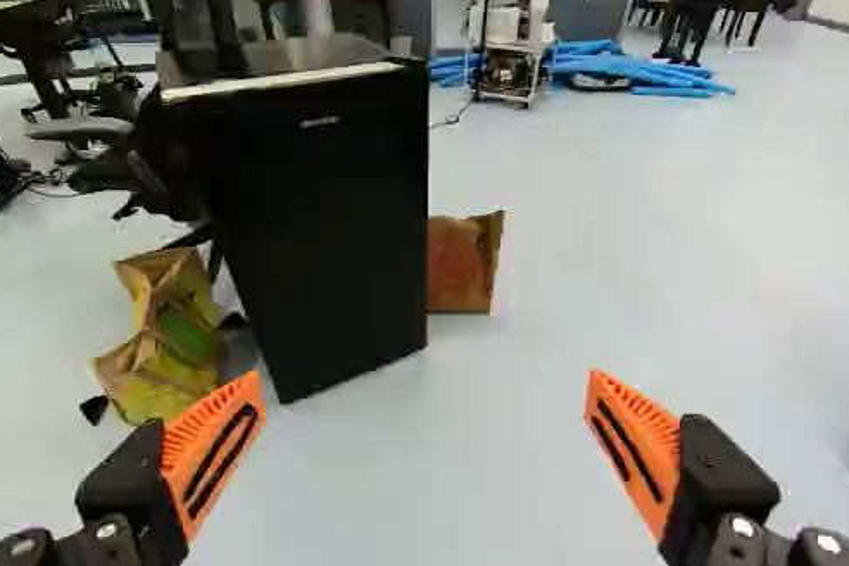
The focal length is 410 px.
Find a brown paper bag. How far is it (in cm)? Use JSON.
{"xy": [461, 261], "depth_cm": 131.0}
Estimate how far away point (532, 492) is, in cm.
96.3
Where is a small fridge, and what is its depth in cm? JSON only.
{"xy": [333, 214], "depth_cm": 85.2}
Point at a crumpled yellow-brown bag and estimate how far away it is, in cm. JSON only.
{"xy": [176, 333], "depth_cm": 109.3}
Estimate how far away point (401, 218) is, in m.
0.942
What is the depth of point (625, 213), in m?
1.905
